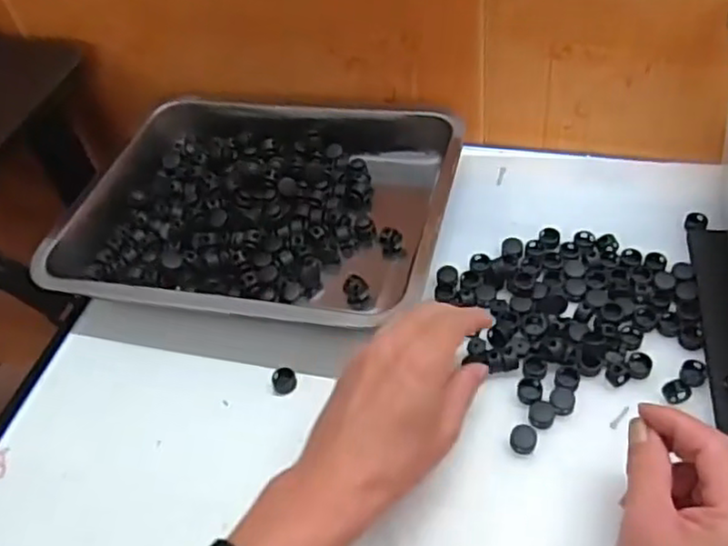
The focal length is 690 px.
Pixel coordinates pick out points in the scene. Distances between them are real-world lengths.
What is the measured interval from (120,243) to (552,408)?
15.17 inches

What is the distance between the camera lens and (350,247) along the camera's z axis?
59.1cm

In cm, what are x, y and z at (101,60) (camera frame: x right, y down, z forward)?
(-26.0, -21.2, 70.5)

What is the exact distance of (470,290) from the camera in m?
0.526

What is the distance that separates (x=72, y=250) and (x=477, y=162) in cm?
35.3

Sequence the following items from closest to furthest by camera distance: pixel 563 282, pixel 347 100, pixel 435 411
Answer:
pixel 435 411 → pixel 563 282 → pixel 347 100

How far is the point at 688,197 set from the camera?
560 millimetres

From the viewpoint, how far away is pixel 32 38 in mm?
688

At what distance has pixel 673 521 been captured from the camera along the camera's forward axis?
1.090 feet

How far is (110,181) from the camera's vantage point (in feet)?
2.075

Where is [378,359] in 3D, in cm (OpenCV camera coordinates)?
(0.9, 4.9, 39.4)

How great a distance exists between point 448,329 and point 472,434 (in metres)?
0.092

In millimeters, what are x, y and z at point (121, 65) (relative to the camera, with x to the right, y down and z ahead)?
(-240, -207, 704)

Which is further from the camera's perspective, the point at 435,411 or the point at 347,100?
the point at 347,100

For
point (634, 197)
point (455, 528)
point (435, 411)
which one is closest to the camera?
point (435, 411)

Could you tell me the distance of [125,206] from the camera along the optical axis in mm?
634

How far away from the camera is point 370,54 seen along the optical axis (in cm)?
61.4

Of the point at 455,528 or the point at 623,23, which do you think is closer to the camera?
the point at 455,528

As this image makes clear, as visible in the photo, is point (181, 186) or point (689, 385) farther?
point (181, 186)

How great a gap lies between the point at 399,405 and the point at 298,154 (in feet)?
1.090

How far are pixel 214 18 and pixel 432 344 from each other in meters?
0.417

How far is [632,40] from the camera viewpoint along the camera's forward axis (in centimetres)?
53.1

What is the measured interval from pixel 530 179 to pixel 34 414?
1.426 feet
